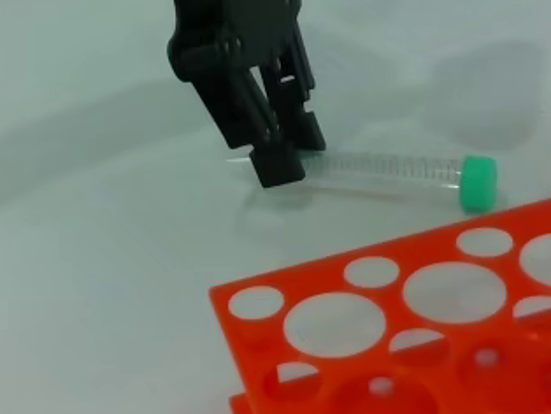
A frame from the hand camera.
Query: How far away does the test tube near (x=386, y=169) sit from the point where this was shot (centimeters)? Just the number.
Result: 48.2
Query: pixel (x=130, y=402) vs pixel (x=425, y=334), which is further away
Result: pixel (x=130, y=402)
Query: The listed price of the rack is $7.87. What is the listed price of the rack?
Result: The listed price of the rack is $7.87.
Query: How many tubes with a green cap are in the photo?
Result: There is one tube with a green cap.
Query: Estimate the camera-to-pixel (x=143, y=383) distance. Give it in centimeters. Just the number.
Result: 38.8
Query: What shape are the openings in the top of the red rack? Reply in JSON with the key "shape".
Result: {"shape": "round"}
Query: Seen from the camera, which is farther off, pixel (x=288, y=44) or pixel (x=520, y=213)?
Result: pixel (x=288, y=44)
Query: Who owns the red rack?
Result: I can't tell from the photo who owns the red rack.
